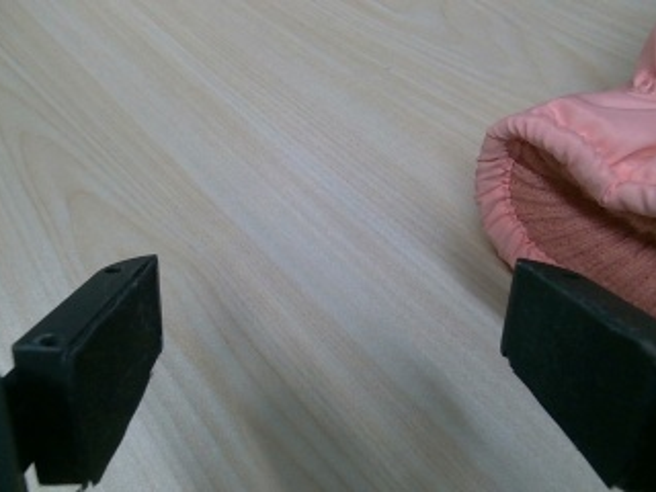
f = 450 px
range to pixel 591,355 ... 73mm.
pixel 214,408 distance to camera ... 123mm.
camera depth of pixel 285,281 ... 141mm.
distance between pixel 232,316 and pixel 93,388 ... 73mm.
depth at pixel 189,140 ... 170mm.
